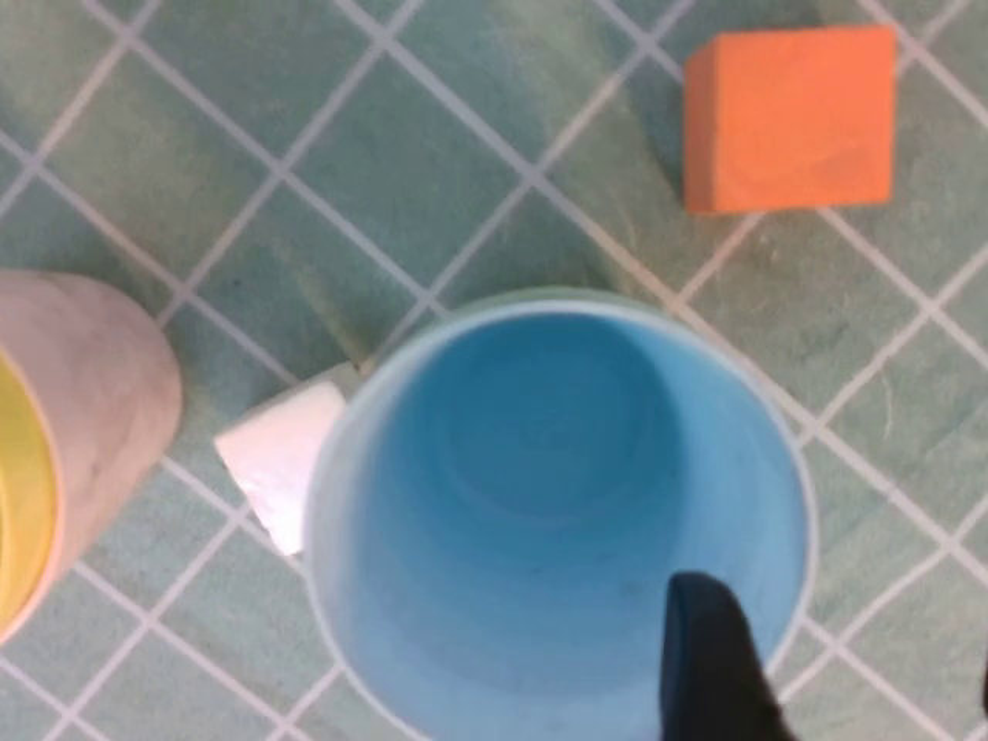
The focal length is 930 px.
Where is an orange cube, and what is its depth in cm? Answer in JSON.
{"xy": [791, 108], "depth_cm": 20.7}
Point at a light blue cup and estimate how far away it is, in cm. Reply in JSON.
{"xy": [553, 451], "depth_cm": 24.4}
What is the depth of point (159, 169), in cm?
23.5
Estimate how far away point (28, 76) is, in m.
0.23
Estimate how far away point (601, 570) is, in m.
0.21
